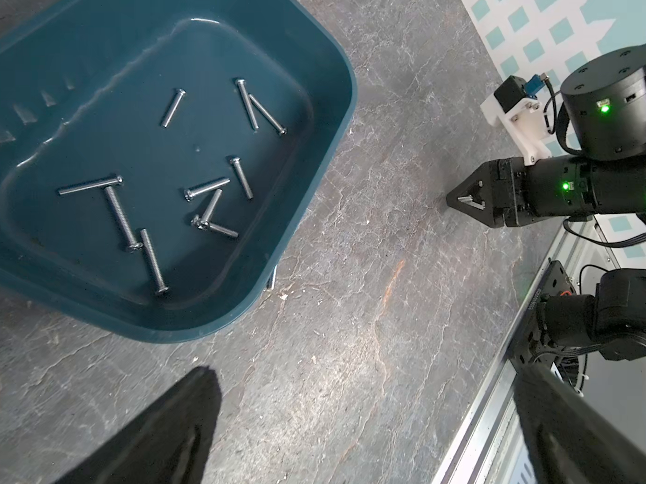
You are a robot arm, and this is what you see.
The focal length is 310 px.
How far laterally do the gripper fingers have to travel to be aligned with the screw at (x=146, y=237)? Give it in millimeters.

144 mm left

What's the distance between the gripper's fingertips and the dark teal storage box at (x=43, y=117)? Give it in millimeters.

about 237 mm

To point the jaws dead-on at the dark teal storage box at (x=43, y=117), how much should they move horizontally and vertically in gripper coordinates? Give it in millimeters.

193 mm left and 49 mm up

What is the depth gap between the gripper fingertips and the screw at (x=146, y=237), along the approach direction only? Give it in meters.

about 0.12 m

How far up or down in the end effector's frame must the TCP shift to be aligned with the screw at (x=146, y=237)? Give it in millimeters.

22 mm down

